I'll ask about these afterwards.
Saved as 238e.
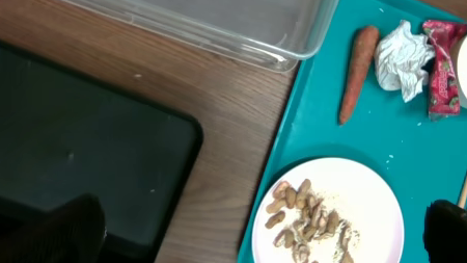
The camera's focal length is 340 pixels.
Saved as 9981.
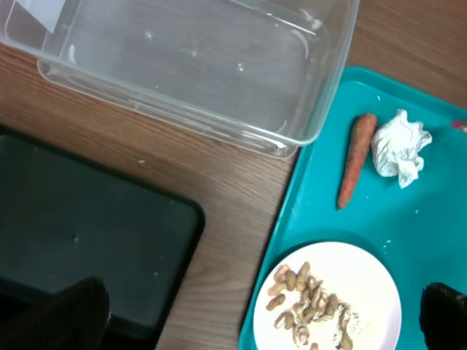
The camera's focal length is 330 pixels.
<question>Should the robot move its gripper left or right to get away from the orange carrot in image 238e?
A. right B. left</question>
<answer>B. left</answer>
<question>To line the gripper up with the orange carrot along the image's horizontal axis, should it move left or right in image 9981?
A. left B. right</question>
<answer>B. right</answer>
